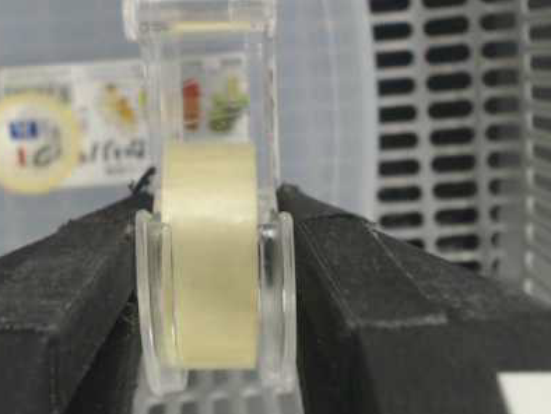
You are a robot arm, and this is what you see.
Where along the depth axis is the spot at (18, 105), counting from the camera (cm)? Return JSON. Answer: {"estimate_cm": 36.4}
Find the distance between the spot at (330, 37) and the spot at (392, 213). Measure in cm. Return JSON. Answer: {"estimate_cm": 13.1}
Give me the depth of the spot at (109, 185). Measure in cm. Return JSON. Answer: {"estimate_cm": 38.7}
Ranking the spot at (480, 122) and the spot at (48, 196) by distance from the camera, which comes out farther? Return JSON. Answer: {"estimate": "spot at (480, 122)"}
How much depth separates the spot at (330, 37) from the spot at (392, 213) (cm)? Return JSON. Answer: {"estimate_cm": 9.9}
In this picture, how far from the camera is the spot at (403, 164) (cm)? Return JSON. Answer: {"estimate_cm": 48.0}
